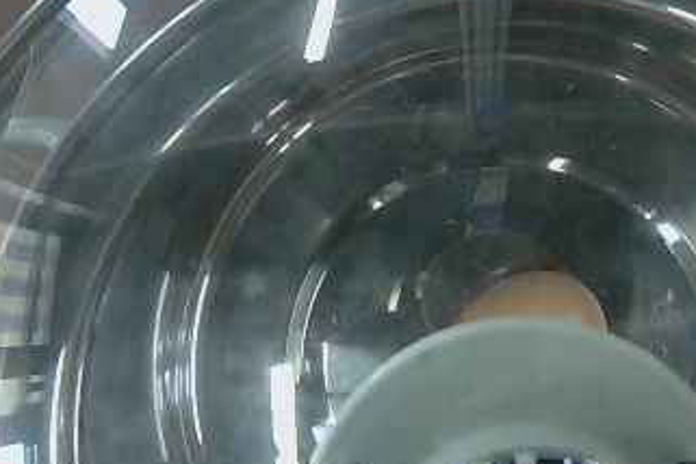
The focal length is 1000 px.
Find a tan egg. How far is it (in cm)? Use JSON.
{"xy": [551, 295], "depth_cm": 29.5}
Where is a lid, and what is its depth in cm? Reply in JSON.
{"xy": [426, 57], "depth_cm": 25.9}
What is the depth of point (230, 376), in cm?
27.8
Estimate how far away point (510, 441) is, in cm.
15.0
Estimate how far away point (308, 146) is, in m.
0.27
